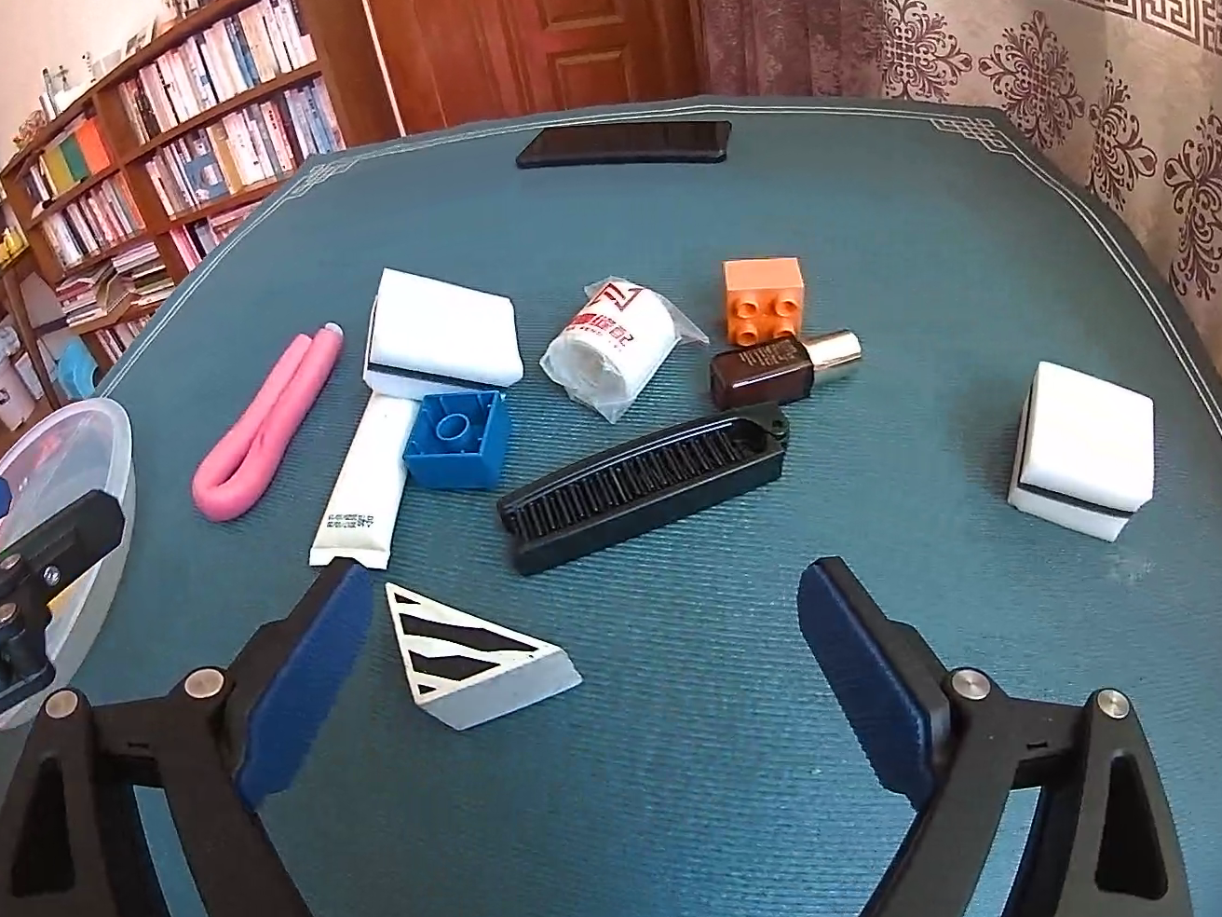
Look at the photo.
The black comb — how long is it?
approx. 9.9 cm
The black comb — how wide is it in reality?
approx. 3.0 cm
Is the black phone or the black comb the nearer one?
the black comb
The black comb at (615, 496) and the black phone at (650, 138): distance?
approx. 33.3 cm
